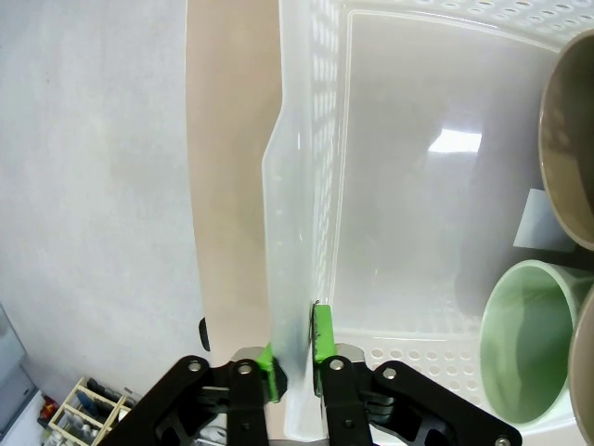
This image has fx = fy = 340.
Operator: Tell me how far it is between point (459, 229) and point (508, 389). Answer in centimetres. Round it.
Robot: roughly 10 centimetres
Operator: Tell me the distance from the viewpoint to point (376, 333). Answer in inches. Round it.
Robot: The depth is 9 inches.
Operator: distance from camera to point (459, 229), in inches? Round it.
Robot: 7 inches or so.
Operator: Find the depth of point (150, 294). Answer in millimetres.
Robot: It's 1553 millimetres away.
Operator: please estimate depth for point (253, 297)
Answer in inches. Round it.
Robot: Estimated at 9 inches.
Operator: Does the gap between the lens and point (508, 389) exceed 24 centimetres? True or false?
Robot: false
